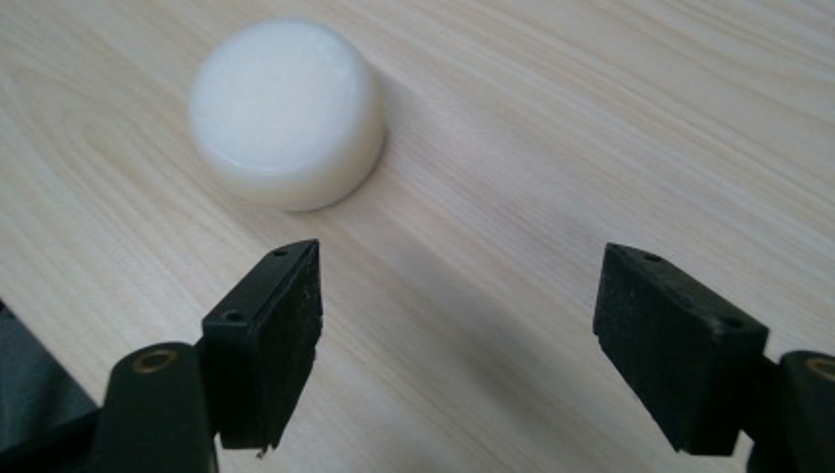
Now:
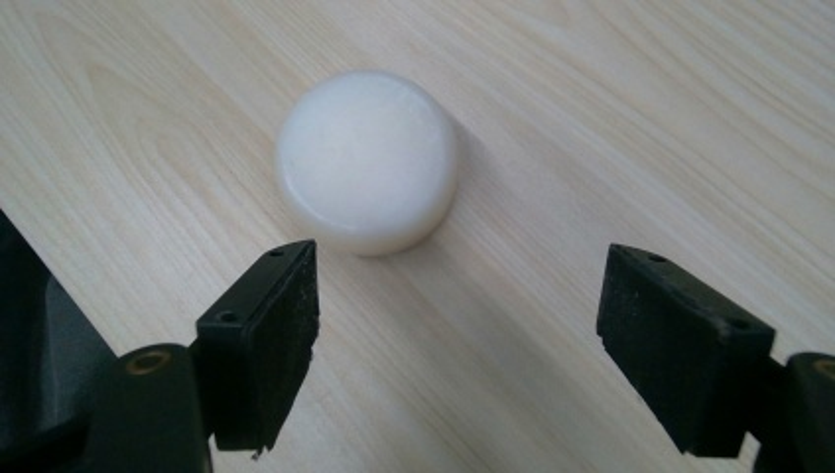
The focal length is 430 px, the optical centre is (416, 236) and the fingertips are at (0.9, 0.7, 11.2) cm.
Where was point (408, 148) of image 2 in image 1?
[319, 85]
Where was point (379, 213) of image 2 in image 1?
[294, 151]
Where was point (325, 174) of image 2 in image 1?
[238, 120]
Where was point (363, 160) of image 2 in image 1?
[274, 102]
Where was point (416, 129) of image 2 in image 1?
[326, 65]
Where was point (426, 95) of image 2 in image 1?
[336, 35]
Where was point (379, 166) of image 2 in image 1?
[290, 106]
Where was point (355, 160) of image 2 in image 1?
[266, 103]
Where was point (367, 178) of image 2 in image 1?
[279, 118]
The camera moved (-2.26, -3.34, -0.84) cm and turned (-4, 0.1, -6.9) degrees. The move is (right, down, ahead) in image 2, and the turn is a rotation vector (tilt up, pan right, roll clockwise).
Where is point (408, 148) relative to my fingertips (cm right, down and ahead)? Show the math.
In image 1: (319, 85)
Lens distortion: small
With the camera's turn undone = (319, 85) rotated by (4, -0.1, 6.9) degrees = (337, 39)
Parallax in y = 39 - 148 = -109 px
Pixels from centre = 39 - 236 = -197 px
Depth = (focal length · move down - pixels from centre · move ahead) / parallax = (430 · (-3.34) - (-197) · (-0.84)) / (-109) = (-1436.2 - 165.48) / (-109) = -1601.68 / (-109) = 14.7 cm
Right of the camera = (x - centre x) · depth / focal length = (408 - 416) · 14.7 / 430 = -0.3 cm
Down from the camera = (y - centre y) · depth / focal length = (148 - 236) · 14.7 / 430 = -3.0 cm
Offset = (right, down, depth) - fingertips = (-0.3, -3.0, 14.7) - (0.9, 0.7, 11.2) = (-1.2, -3.7, 3.5) cm
Between the fingers? no
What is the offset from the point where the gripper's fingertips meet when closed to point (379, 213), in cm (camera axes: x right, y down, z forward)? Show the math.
In image 1: (294, 151)
Lens distortion: small
With the camera's turn undone = (294, 151) rotated by (4, -0.1, 6.9) degrees = (304, 105)
Parallax in y = 105 - 213 = -108 px
Pixels from centre = 105 - 236 = -131 px
Depth = (focal length · move down - pixels from centre · move ahead) / parallax = (430 · (-3.34) - (-131) · (-0.84)) / (-108) = (-1436.2 - 110.04) / (-108) = -1546.24 / (-108) = 14.3 cm
Right of the camera = (x - centre x) · depth / focal length = (379 - 416) · 14.3 / 430 = -1.2 cm
Down from the camera = (y - centre y) · depth / focal length = (213 - 236) · 14.3 / 430 = -0.8 cm
Offset = (right, down, depth) - fingertips = (-1.2, -0.8, 14.3) - (0.9, 0.7, 11.2) = (-2.1, -1.5, 3.1) cm
Between the fingers? no
